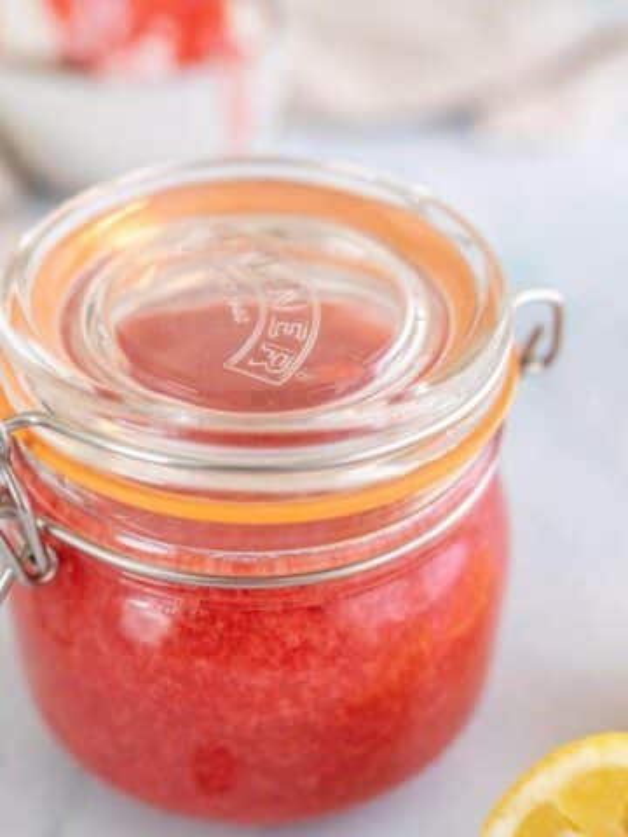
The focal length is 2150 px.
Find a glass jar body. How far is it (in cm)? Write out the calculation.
Pixel: (267, 668)
Endpoints: (37, 700), (491, 640)
Size in pixels = sqrt((491 - 37)**2 + (700 - 640)**2) = 458 px
True size ~ 9.0 cm
Distance = focal length * true size / size in pixels = 2150 * 9.0 / 458 = 42.2 cm
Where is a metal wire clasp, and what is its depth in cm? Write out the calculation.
Pixel: (543, 330)
Endpoints: (536, 374), (545, 288)
Size in pixels = sqrt((545 - 536)**2 + (374 - 288)**2) = 86 px
True size ~ 1.9 cm
Distance = focal length * true size / size in pixels = 2150 * 1.9 / 86 = 47.5 cm
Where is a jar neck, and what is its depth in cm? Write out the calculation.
Pixel: (266, 539)
Endpoints: (39, 515), (468, 515)
Size in pixels = 468 - 39 = 429 px
True size ~ 8.2 cm
Distance = focal length * true size / size in pixels = 2150 * 8.2 / 429 = 41.1 cm
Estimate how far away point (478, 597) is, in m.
0.437
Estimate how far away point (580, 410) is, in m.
0.582
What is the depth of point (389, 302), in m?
0.448
